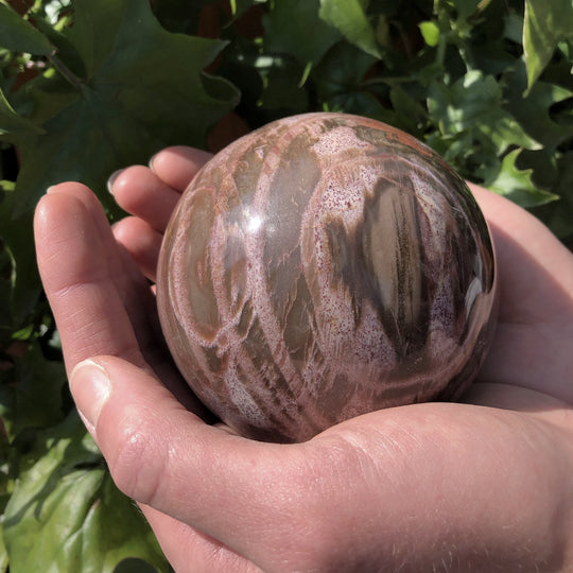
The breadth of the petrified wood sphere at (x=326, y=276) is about 8.4cm.
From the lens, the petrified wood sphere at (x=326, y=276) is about 23.7cm away.
